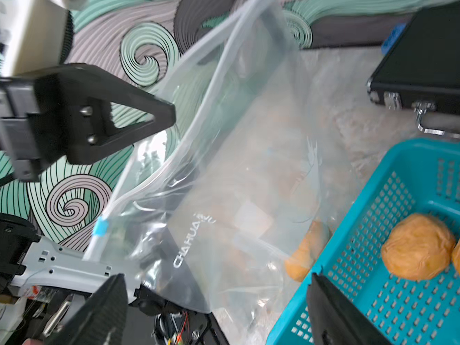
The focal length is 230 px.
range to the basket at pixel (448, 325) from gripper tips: 37 centimeters
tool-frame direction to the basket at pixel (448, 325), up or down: down
